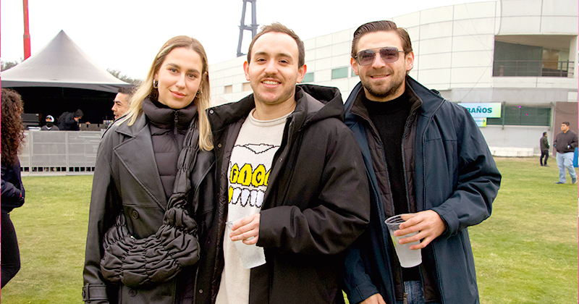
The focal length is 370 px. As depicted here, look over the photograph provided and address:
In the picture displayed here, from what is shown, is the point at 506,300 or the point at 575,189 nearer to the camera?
the point at 506,300

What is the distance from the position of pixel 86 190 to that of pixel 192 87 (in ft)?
28.1

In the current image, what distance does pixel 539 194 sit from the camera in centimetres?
964

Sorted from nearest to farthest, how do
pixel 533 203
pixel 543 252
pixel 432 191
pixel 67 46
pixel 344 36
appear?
pixel 432 191, pixel 543 252, pixel 533 203, pixel 67 46, pixel 344 36

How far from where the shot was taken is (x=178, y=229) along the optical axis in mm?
1889

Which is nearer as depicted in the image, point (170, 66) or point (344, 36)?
point (170, 66)

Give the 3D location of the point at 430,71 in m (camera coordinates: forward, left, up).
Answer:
(28.52, -10.99, 6.30)

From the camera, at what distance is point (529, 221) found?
683 cm

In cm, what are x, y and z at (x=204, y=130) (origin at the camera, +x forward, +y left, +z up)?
(215, 50, 13)

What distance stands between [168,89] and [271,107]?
2.04 feet

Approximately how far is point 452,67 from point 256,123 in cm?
2908

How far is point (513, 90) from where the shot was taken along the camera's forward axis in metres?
26.1

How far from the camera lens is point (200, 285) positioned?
6.46 ft

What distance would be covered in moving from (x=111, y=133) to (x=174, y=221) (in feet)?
2.07

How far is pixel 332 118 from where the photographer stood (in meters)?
1.83

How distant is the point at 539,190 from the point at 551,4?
2205 centimetres

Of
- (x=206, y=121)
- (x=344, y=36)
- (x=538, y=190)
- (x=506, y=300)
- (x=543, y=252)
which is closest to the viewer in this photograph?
(x=206, y=121)

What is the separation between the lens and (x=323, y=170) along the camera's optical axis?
1.73 metres

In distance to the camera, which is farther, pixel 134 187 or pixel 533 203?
pixel 533 203

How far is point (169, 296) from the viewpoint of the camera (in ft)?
6.31

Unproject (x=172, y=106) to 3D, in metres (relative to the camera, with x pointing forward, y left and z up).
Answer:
(2.13, 0.68, 0.27)

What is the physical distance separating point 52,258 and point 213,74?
4719 centimetres

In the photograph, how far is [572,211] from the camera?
25.2 feet
